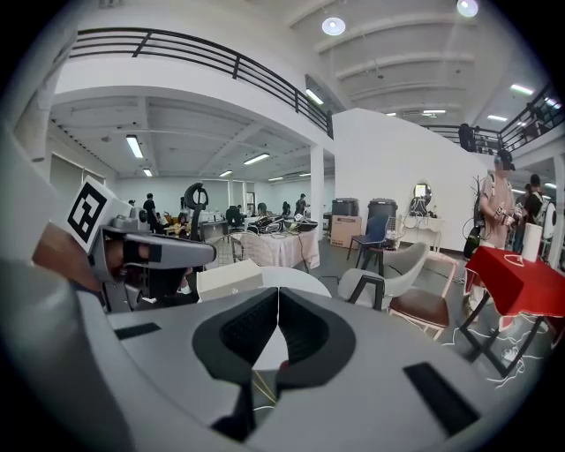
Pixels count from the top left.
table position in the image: (296, 281)
